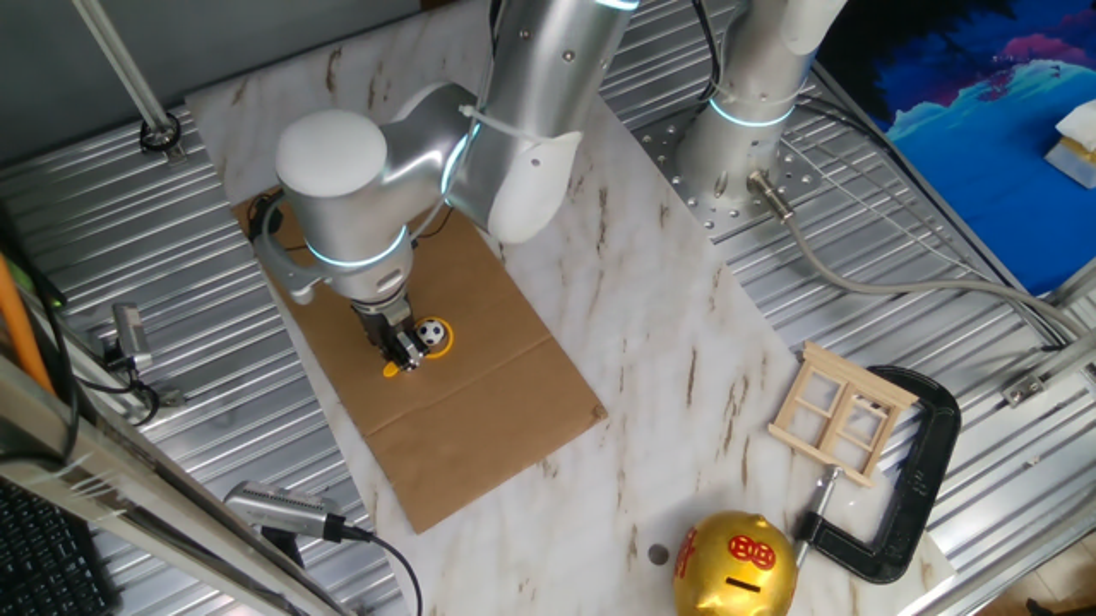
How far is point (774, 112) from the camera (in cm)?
105.8
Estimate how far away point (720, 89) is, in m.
1.06
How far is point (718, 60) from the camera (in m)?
1.04
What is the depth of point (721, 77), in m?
1.05
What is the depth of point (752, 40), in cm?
96.9
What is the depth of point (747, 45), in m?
0.98
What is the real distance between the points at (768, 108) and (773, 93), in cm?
2.9
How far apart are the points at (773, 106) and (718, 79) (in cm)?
8.1
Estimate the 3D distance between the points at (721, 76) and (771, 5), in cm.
14.5
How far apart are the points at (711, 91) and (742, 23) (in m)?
0.12
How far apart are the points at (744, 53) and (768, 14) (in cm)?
7.1
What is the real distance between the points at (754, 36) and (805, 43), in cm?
6.1
